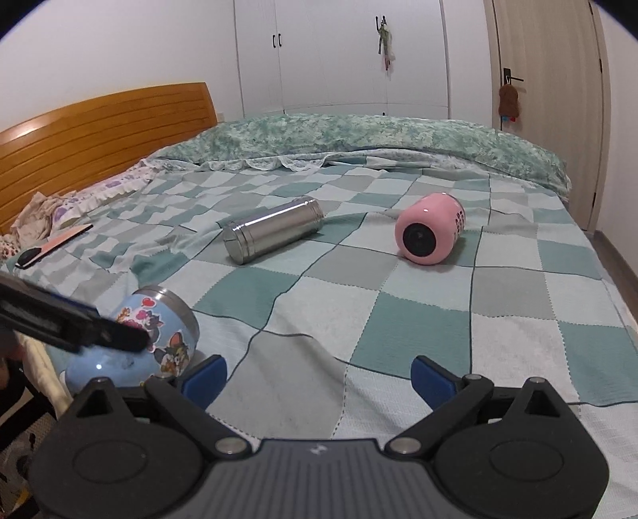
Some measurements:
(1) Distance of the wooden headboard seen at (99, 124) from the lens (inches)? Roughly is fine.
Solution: About 43 in.
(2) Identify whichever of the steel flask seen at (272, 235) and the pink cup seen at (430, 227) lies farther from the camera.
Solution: The steel flask, I'd say.
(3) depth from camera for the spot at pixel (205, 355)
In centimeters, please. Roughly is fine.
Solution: Estimated at 25 cm.
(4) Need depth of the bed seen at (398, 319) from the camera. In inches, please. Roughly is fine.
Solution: I'd say 11 in.
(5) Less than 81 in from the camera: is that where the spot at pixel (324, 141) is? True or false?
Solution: true
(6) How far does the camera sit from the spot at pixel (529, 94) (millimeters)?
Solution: Close to 1239 mm.
